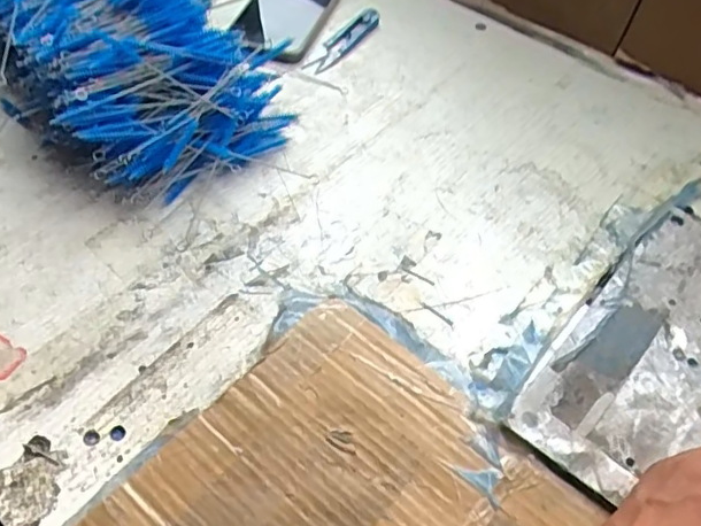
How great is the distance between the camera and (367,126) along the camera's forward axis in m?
0.539

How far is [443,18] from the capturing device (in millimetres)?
638

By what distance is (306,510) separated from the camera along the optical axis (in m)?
0.338

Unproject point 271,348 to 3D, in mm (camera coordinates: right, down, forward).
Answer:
(-48, 52, 394)

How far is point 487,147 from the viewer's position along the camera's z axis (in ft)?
1.722

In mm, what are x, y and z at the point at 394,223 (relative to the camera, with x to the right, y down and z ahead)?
(32, -29, 470)

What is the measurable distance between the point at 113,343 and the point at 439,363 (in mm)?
202

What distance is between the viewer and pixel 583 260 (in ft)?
1.491

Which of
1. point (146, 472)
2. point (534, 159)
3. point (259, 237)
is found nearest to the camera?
point (146, 472)

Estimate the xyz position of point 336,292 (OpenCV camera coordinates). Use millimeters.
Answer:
(-10, 19, 427)

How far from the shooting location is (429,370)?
389mm

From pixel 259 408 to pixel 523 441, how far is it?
0.150 meters

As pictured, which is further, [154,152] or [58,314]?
[154,152]

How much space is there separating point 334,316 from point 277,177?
0.136 m

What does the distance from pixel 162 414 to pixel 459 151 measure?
30.5 centimetres

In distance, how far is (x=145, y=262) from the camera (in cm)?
43.6

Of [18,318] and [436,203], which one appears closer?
[18,318]

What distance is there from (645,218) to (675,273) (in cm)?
5.9

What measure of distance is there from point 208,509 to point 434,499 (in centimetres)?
12.0

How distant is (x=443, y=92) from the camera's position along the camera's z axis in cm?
56.7

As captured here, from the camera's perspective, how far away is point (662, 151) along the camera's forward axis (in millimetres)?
525

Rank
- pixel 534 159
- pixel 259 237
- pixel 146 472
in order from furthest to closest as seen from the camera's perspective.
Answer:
1. pixel 534 159
2. pixel 259 237
3. pixel 146 472

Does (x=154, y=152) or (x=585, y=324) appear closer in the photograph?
(x=585, y=324)
